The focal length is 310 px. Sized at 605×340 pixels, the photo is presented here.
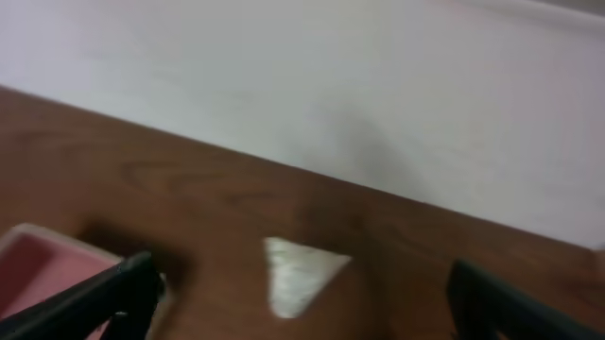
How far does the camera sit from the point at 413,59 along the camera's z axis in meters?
0.382

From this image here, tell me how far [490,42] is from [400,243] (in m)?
0.335

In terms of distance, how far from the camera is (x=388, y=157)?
20.68 inches

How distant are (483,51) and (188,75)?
0.410 meters

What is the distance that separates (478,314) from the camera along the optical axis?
0.079 metres

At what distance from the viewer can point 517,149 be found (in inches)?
17.78

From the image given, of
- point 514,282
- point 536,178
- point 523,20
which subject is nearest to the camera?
point 523,20

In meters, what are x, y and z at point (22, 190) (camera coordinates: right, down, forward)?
(-0.453, 0.036, 0.496)

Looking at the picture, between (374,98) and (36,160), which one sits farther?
(36,160)

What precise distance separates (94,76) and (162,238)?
313 millimetres

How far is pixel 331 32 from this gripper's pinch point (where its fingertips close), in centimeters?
35.0

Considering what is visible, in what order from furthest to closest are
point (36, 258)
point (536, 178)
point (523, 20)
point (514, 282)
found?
point (514, 282)
point (536, 178)
point (36, 258)
point (523, 20)

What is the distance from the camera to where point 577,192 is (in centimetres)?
48.9

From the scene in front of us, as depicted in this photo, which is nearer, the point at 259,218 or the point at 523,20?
the point at 523,20

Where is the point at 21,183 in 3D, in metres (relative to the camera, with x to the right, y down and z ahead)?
(-0.461, 0.025, 0.503)

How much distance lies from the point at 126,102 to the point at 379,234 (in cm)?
52.5

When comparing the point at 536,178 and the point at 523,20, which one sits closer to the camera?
the point at 523,20

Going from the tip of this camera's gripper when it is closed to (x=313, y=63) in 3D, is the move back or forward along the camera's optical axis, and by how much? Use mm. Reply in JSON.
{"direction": "forward", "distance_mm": 322}

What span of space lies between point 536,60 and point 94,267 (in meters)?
0.635

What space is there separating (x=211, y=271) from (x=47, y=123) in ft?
1.452

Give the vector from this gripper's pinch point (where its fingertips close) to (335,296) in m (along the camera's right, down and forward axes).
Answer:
(0.054, 0.160, 0.372)

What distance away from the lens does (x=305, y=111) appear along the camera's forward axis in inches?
19.16

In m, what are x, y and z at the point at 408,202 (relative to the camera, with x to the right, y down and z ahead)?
(0.210, 0.066, 0.590)

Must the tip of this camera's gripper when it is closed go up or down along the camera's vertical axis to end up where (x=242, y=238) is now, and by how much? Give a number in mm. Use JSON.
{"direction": "down", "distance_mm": 80}

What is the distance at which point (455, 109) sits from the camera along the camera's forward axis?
42.3 cm

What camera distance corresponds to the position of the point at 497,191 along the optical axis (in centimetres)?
52.8

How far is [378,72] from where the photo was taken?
0.405 metres
